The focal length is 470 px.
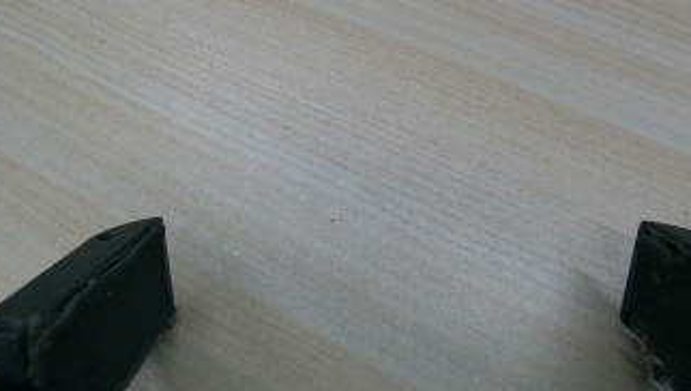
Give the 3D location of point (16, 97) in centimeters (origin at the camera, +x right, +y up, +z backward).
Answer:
(-8.8, 2.6, -12.6)

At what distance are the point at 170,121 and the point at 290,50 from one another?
39 millimetres

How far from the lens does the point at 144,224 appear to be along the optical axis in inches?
3.15

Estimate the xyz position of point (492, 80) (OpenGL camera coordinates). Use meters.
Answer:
(0.040, 0.031, -0.127)

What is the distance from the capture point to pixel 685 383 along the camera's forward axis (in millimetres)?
72

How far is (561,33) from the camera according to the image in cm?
13.5

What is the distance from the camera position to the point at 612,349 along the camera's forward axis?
9.4 cm

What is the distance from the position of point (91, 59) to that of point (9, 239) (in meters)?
0.055

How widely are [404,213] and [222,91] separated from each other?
0.060 m

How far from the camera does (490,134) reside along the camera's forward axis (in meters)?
0.119

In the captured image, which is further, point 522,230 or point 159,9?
point 159,9

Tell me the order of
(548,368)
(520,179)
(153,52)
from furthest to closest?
(153,52), (520,179), (548,368)

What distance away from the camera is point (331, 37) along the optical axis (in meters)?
0.135

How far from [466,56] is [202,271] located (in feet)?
0.298

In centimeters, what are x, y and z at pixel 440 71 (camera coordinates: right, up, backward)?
(2.6, 3.4, -12.9)

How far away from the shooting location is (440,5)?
141mm

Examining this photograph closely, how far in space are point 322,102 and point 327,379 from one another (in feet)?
0.228

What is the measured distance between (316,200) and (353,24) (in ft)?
0.191

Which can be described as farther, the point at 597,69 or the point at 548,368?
the point at 597,69

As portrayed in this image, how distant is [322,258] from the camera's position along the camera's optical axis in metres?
0.104

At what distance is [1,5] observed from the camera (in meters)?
0.143

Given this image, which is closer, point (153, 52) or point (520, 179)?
point (520, 179)

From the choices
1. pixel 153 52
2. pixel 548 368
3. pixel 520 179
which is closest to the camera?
pixel 548 368
